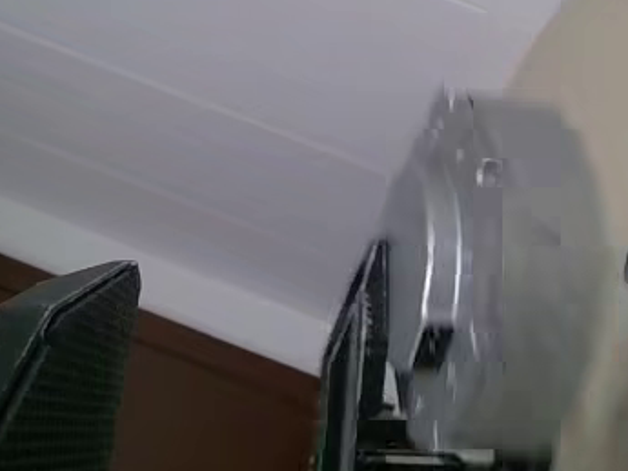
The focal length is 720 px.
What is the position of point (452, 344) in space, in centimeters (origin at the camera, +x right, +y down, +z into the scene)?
(2.5, 2.0, 13.0)

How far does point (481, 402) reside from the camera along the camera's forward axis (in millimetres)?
126

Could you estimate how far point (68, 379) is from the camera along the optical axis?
0.076 m

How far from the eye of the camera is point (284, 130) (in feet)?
3.108

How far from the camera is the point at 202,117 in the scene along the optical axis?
3.096ft

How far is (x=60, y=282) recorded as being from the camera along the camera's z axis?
0.089m

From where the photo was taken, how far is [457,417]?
0.131 m

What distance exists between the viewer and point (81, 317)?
0.079m

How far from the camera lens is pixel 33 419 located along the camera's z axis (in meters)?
0.068

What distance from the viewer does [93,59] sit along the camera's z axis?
2.992 feet
